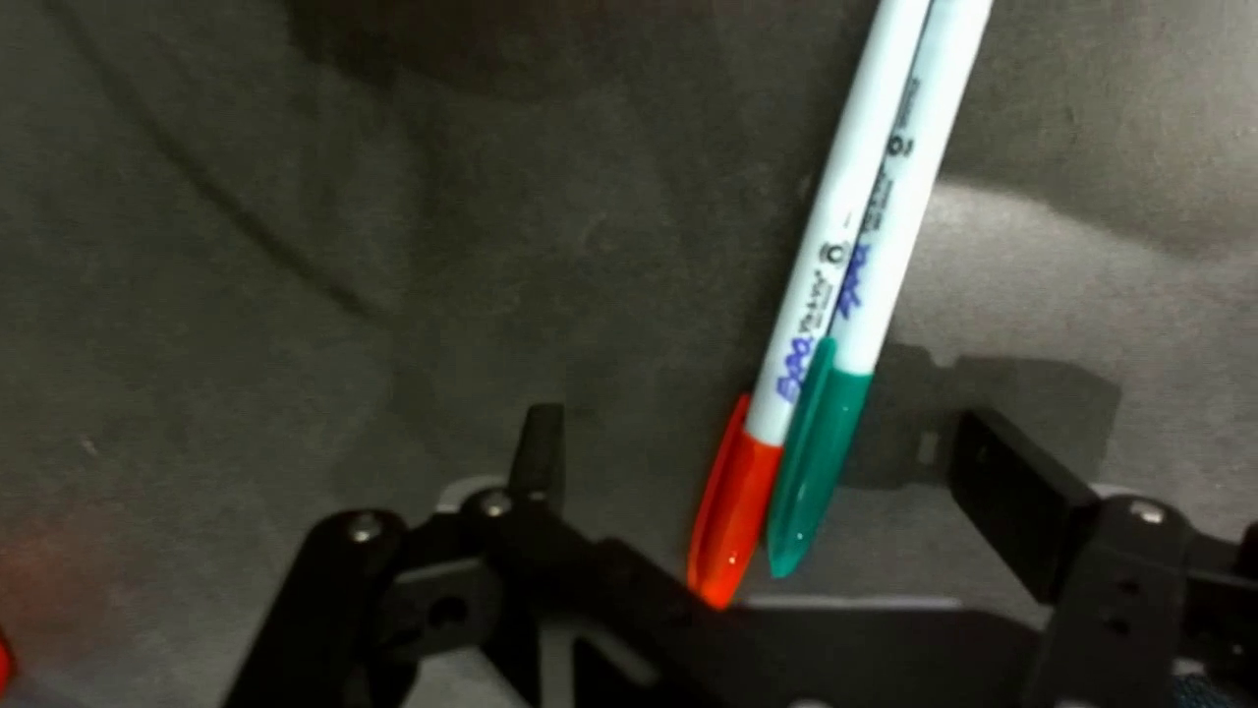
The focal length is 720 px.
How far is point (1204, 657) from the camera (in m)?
0.116
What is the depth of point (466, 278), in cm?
16.5
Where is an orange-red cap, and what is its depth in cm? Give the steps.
Pixel: (744, 468)
Edge pixels: (705, 493), (765, 511)
Size in the image = sqrt((765 - 705)**2 + (511 - 493)**2) = 63 px
Real size ~ 1.5 cm
Distance from the camera = focal length * real size / size in the image = 720 * 1.5 / 63 = 17.1 cm
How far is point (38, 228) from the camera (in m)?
0.176
